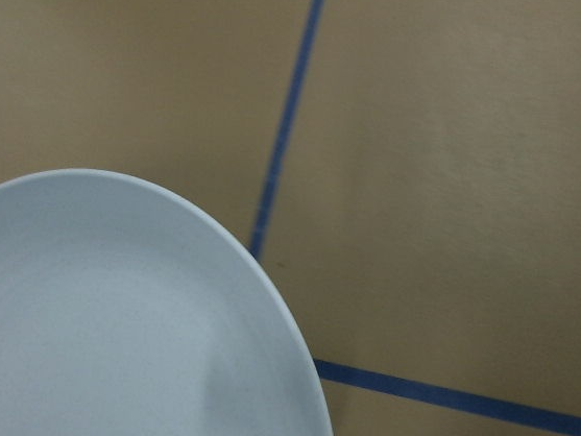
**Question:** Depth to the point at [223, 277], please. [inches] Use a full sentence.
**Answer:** The camera is separated from the point at [223, 277] by 7.5 inches.

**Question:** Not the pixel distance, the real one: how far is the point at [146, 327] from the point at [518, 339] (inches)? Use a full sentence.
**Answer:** The segment joining the point at [146, 327] and the point at [518, 339] has a length of 7.1 inches.

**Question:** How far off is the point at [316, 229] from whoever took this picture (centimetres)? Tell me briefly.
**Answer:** The depth of the point at [316, 229] is 27.3 centimetres.

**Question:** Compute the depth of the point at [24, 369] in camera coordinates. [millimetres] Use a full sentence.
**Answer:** The distance from the camera to the point at [24, 369] is 210 millimetres.

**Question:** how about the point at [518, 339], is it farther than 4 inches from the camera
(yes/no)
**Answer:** yes

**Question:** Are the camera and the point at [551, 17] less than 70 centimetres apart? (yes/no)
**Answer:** yes

